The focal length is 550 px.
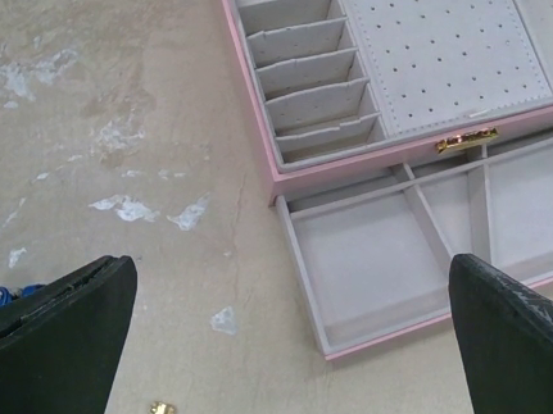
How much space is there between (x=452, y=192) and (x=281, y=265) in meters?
0.13

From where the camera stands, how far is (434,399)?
34.9 cm

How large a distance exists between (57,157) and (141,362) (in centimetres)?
14.0

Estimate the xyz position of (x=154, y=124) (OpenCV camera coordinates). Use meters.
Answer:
(-0.080, -0.055, 0.369)

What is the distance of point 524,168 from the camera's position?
1.234 ft

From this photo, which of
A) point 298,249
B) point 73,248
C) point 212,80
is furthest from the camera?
point 212,80

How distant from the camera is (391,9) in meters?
0.31

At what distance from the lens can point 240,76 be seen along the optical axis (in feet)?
1.02

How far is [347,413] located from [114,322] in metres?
0.24

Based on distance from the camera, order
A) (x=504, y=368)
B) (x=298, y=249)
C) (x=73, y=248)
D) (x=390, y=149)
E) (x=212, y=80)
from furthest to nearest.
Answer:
(x=212, y=80), (x=73, y=248), (x=298, y=249), (x=390, y=149), (x=504, y=368)

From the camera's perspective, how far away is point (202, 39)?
1.252ft

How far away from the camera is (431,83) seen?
1.004 ft

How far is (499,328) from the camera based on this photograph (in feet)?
0.35

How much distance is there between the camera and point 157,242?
356mm

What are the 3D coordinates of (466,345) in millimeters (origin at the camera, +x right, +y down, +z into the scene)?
(46, 33, 131)

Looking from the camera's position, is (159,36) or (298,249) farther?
(159,36)

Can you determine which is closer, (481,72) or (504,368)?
(504,368)

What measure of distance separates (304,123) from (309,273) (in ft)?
0.33

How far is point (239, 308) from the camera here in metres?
0.35

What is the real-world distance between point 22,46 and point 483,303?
356mm

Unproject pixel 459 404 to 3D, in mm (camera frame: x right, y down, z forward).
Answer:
(117, 126, 350)

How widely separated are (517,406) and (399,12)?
26.4 centimetres

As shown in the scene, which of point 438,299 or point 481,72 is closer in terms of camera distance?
point 481,72
